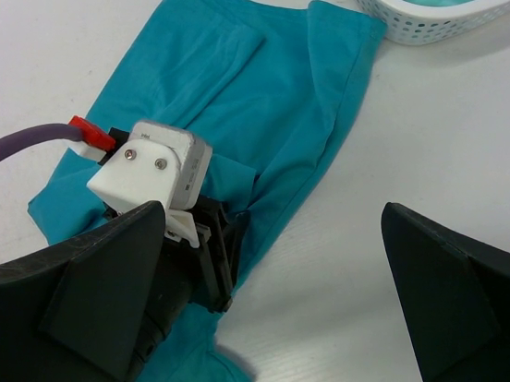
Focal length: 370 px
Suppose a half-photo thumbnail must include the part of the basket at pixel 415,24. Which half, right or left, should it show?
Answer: right
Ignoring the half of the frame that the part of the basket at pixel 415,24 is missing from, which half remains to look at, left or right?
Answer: right
